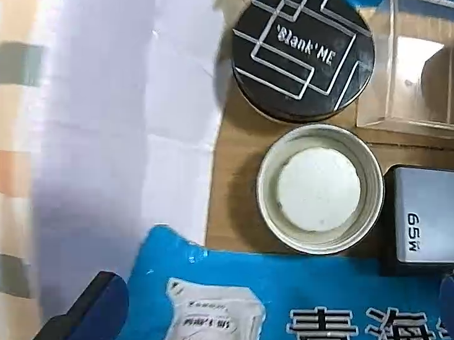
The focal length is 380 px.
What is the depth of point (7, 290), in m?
0.203
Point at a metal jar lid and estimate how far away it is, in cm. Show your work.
Pixel: (304, 50)
Endpoints: (232, 53), (373, 53)
Span in pixels = 373 − 232 = 141 px
Physical span ≈ 7.3 cm
Distance from the camera = focal length × physical span / span in pixels = 380 × 7.3 / 141 = 19.7 cm
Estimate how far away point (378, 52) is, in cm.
21.6
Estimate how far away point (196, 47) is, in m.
0.189
